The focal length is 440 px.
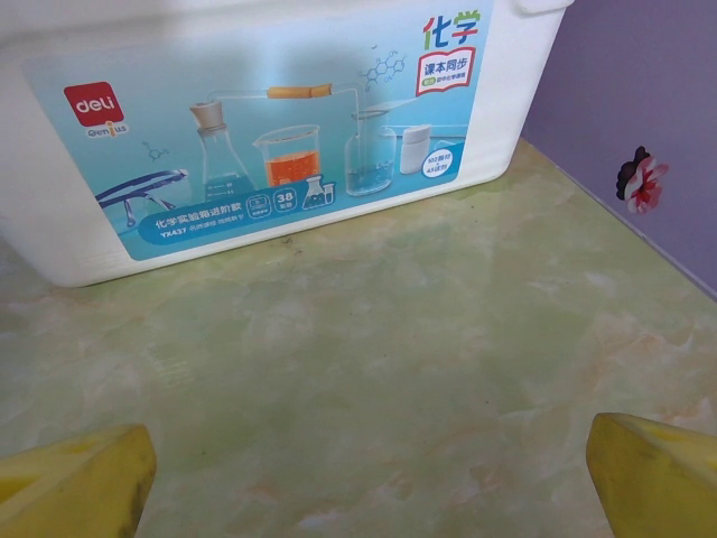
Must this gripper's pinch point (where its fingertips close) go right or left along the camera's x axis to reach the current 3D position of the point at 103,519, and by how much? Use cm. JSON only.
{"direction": "left", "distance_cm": 4.8}

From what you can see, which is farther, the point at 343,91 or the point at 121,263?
the point at 121,263

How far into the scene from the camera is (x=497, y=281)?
0.733 feet

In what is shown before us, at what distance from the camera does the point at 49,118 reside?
15.5cm

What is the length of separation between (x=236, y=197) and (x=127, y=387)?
98 mm

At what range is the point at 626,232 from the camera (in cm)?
24.7

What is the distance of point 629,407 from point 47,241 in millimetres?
260

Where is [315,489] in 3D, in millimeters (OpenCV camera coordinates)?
(-17, 79, 156)

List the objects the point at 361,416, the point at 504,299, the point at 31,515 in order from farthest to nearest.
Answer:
the point at 504,299
the point at 361,416
the point at 31,515

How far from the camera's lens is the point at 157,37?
0.149 m

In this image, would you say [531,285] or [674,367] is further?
[531,285]

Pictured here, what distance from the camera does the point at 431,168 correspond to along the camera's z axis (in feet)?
0.804

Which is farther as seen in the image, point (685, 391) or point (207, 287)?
point (207, 287)

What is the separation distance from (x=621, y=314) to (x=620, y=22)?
21.2 centimetres

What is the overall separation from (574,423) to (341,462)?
0.093m

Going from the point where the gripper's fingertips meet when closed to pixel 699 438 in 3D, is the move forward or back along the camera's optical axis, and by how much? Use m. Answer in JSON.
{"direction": "back", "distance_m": 0.017}

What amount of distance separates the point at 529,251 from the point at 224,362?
167 mm

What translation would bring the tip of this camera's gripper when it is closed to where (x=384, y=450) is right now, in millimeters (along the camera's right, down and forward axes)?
(7, 32, 73)

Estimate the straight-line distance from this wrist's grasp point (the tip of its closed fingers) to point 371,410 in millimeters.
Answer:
86

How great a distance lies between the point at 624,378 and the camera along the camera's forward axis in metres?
0.184

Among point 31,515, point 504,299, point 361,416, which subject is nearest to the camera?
point 31,515

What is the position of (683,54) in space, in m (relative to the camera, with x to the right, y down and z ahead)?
(0.194, -0.129, 0.260)

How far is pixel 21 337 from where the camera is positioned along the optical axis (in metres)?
0.205

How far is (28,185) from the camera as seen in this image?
0.171m

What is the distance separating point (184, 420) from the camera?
175 mm

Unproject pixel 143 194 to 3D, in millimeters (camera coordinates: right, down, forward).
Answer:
(-96, -33, 192)

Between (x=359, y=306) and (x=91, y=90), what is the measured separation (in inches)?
5.47
